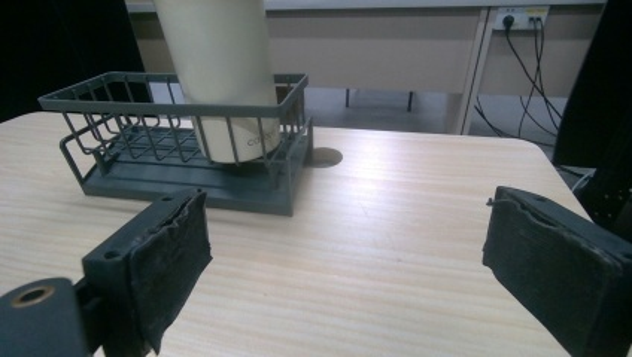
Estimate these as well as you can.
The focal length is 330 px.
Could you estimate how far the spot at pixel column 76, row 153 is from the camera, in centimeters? 42.1 cm.
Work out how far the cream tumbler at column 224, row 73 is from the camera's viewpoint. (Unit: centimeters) 24.6 cm.
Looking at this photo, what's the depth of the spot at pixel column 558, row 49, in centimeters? 128.0 cm.
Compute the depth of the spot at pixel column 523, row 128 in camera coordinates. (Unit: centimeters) 169.0 cm.
